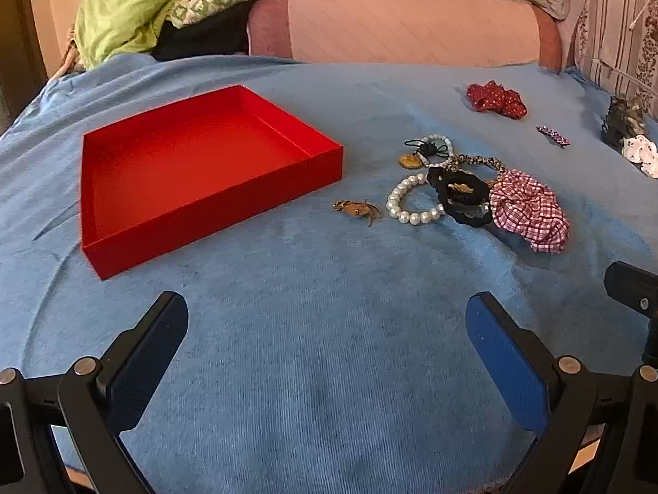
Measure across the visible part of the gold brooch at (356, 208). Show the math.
Actual span ≈ 3.9 cm
Endpoints: (336, 201), (379, 217)
Span in pixels = √((379 − 336)² + (217 − 201)²) = 46 px
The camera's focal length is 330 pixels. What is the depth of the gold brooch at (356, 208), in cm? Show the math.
Depth = focal length × actual span / span in pixels = 330 × 3.9 / 46 = 28.0 cm
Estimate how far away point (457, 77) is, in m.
0.574
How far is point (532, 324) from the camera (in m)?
0.169
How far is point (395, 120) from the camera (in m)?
0.420
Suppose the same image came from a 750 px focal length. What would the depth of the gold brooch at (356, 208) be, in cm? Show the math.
Depth = focal length × actual span / span in pixels = 750 × 3.9 / 46 = 63.6 cm
